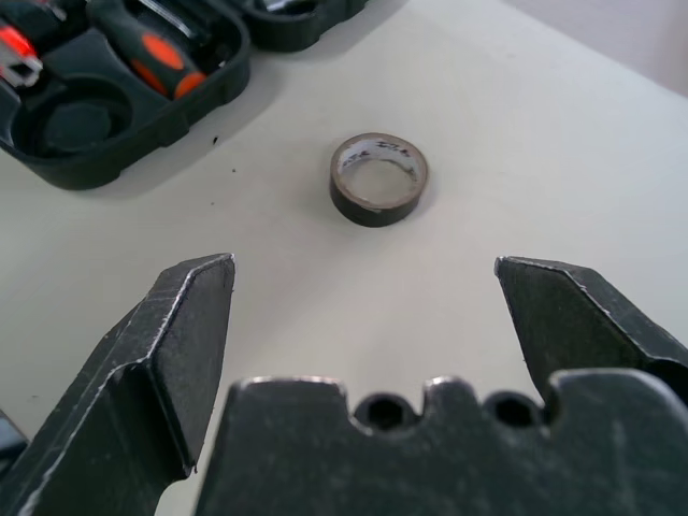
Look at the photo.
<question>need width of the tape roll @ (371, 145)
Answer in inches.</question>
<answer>1.9</answer>
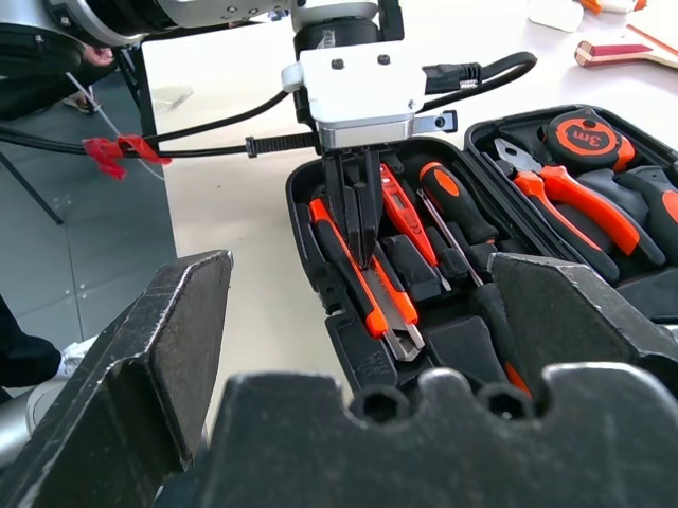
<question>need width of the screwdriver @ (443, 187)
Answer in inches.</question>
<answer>0.9</answer>
